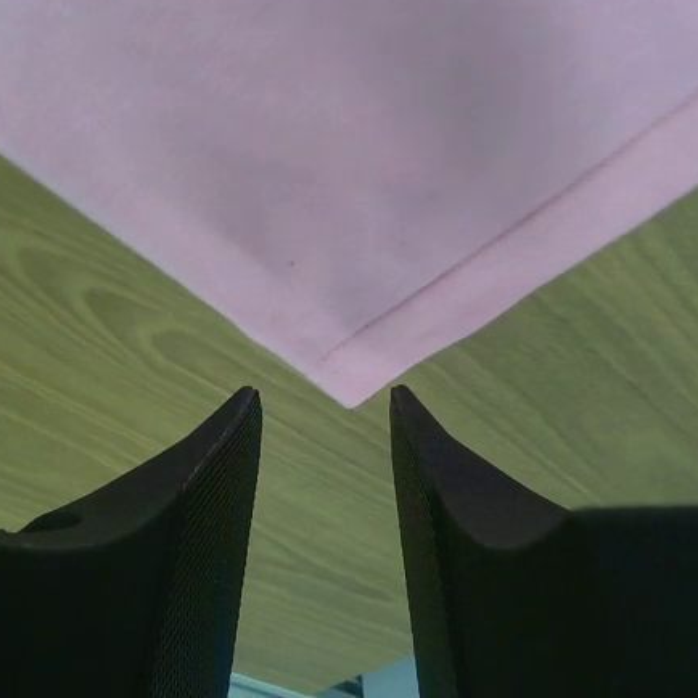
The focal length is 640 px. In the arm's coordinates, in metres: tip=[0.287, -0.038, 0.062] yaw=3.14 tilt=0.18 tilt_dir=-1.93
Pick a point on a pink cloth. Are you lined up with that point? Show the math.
Pink cloth: pixel (362, 131)
Where the gripper would land: (317, 289)
Error right in the image ≈ 0.013 m
Error up in the image ≈ 0.048 m
Image right, in the arm's axes = (cos(yaw), sin(yaw)) = (cos(3.14), sin(3.14)) = (-1.000, 0.002)
Image up, in the arm's axes = (-sin(yaw), cos(yaw)) = (-0.002, -1.000)
Move = error right × image right + error up × image up = 0.013 × (-1.000, 0.002) + 0.048 × (-0.002, -1.000) = (-0.013, -0.048) m
New position = tip + move = (0.287, -0.038) + (-0.013, -0.048) = (0.274, -0.086) m
Distance to move = √((-0.013)² + (-0.048)²) = 0.050 m
Lined up (within 0.02 m)? 0.050 ≥ 0.02, so no
